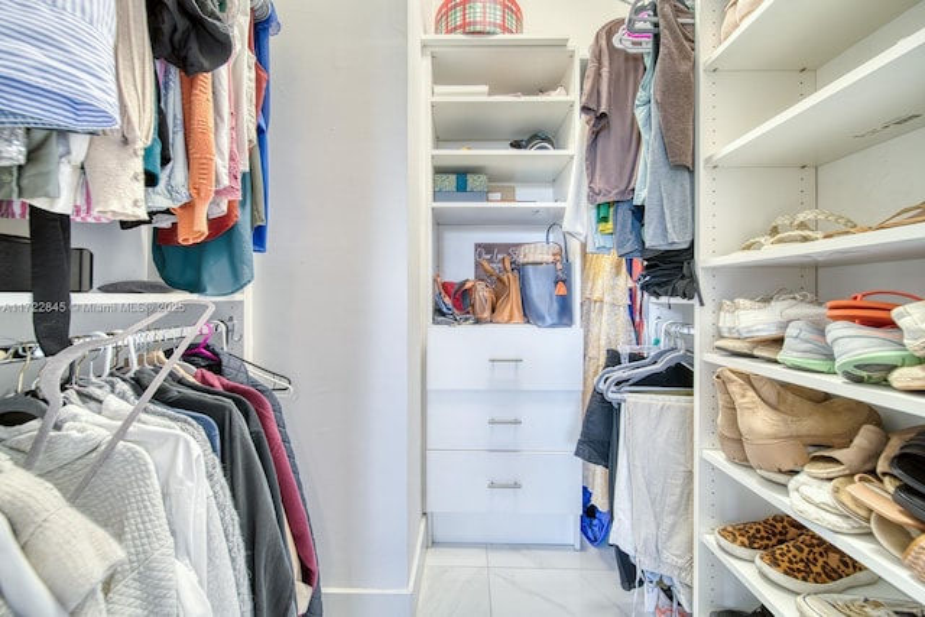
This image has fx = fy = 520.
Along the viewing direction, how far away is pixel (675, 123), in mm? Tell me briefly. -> Pixel (675, 123) sits 1268 mm from the camera.
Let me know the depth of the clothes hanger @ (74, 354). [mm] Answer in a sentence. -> The picture puts the clothes hanger @ (74, 354) at a depth of 729 mm.
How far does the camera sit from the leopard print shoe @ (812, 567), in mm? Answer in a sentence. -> Seen from the camera, the leopard print shoe @ (812, 567) lies at a depth of 1060 mm.
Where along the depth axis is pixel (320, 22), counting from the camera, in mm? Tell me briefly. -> The camera sees pixel (320, 22) at a depth of 1536 mm.
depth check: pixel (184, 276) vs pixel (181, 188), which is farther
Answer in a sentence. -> Depth comparison of pixel (184, 276) and pixel (181, 188): the farther is pixel (184, 276).
